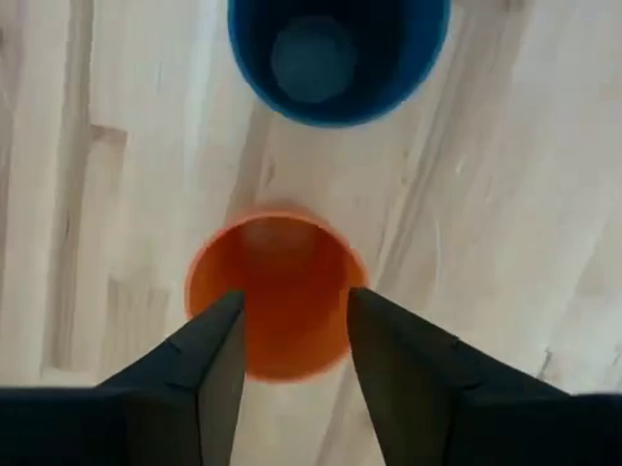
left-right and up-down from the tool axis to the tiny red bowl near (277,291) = right: 1 centimetre; down: 7 centimetres
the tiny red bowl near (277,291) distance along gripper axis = 15 centimetres
